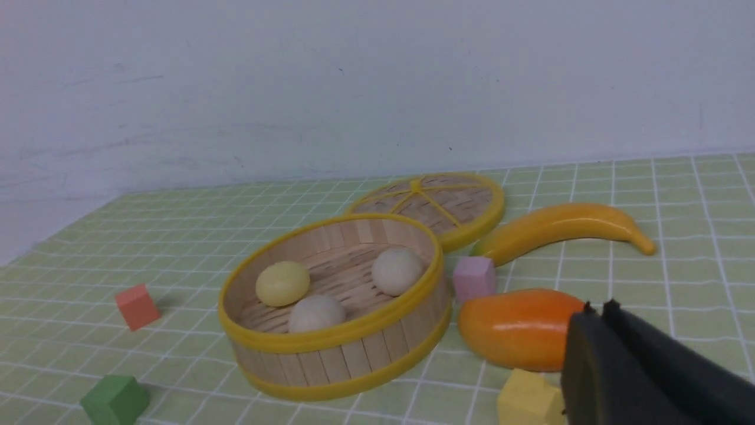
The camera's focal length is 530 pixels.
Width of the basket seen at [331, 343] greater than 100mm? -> yep
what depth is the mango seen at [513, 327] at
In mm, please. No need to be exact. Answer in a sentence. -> Its depth is about 426mm.
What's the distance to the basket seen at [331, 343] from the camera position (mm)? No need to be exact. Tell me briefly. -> About 439mm.
